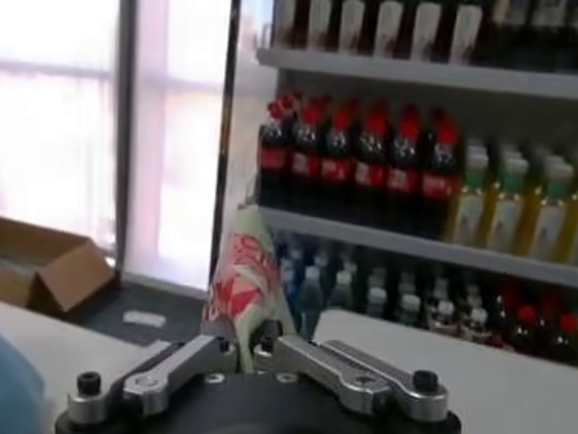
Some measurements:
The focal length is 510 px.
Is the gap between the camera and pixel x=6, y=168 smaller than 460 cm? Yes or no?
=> yes
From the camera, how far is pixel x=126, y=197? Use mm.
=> around 1971 mm
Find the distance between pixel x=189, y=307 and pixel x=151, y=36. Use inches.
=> around 41.5 in
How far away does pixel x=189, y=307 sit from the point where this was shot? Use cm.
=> around 201.6 cm
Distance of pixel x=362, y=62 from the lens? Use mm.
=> around 1055 mm
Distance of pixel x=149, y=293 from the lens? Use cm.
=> around 207.1 cm
